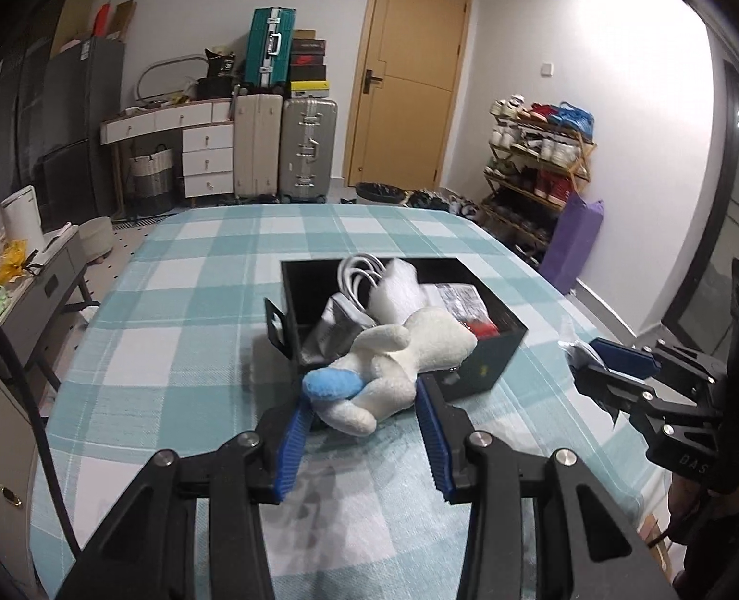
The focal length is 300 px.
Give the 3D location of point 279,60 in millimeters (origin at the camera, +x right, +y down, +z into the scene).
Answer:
(-542, -1472, 1296)

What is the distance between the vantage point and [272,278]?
13.63 inches

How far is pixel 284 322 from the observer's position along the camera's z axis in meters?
0.207

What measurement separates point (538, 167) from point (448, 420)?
1.853 meters

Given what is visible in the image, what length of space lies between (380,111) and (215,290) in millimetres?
2325

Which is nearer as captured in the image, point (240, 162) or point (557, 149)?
point (557, 149)

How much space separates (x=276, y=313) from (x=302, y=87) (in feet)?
6.231

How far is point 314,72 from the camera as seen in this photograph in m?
1.463

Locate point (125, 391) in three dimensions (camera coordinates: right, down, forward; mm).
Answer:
(-204, 76, 174)

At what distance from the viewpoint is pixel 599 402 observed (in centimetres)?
13.1

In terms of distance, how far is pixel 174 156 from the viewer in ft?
4.952

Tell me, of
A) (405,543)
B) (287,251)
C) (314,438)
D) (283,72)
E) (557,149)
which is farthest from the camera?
(283,72)

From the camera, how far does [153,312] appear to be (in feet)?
0.843

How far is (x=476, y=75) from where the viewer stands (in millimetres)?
1843

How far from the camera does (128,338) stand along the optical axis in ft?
0.722

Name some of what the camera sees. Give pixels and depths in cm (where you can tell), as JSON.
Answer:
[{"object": "white cable", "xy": [361, 271]}, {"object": "black box", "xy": [483, 367], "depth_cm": 21.5}, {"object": "grey pouch", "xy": [334, 329], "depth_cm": 21.4}, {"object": "packet", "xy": [572, 345], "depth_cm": 13.2}, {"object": "teal checked cloth", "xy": [185, 324], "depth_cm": 25.5}]

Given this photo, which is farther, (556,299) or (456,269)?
(556,299)

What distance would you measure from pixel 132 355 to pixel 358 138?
7.799ft
